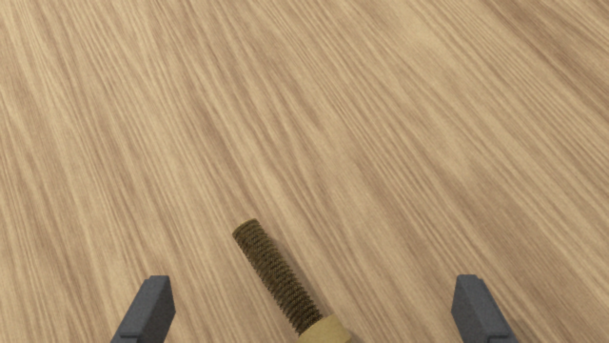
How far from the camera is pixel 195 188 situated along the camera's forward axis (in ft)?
0.50

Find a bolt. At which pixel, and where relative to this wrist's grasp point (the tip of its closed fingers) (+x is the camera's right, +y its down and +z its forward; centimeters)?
(286,287), offset (-0.7, 0.0, 0.6)

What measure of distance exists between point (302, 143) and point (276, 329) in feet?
0.21

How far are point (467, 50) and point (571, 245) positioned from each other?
0.241ft

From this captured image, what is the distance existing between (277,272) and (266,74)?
0.08 metres

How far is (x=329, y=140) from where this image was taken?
0.489 feet

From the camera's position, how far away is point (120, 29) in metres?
0.19

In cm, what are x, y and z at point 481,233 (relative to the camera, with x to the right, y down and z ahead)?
(5.5, 1.9, 12.9)

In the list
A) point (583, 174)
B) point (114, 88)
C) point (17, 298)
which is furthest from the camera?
point (114, 88)

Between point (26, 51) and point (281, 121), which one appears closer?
point (281, 121)

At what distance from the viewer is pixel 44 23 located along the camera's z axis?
0.20m

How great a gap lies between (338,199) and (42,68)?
0.484 ft

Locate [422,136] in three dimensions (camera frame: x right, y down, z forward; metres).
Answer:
(0.040, -0.012, 0.143)

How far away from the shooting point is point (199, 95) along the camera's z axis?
166 millimetres

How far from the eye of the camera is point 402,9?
16.2 cm

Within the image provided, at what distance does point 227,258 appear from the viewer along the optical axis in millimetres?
142

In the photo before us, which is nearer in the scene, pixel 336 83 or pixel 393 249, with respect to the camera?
pixel 393 249

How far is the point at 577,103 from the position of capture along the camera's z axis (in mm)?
137
